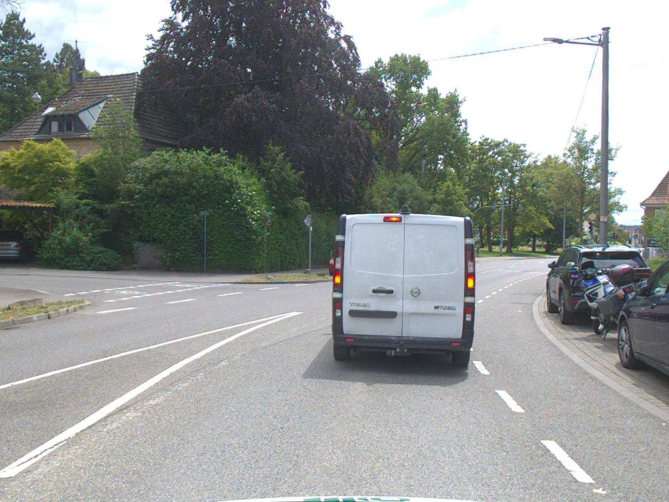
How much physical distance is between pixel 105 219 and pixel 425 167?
45.2 metres

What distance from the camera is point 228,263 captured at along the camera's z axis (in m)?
32.6

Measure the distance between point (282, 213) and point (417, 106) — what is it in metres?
32.9

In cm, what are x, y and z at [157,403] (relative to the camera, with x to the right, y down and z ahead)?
(-169, 138, 641)

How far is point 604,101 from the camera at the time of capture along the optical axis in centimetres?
2366

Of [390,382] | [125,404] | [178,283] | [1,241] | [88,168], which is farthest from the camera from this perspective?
[88,168]

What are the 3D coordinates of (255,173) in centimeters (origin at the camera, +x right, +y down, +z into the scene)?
(-426, -399, 3635)

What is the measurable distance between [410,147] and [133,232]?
40.0m

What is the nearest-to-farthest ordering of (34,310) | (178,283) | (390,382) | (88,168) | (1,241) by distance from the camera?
(390,382), (34,310), (178,283), (1,241), (88,168)

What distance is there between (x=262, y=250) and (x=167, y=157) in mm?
6402

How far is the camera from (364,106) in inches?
1854

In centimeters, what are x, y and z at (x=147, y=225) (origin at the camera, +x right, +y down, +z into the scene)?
(-882, -114, 3169)

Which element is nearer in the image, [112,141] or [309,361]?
[309,361]

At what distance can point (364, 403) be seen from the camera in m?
6.79

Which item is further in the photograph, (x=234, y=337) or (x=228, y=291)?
(x=228, y=291)

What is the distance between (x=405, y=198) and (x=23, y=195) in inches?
1178

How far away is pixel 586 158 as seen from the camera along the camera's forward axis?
26.2 meters

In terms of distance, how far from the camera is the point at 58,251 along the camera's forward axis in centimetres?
2983

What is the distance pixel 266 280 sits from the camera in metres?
28.2

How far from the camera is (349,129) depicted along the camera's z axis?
38479 mm

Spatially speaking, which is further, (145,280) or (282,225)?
(282,225)

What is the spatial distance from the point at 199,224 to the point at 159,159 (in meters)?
3.72

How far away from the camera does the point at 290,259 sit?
121 ft
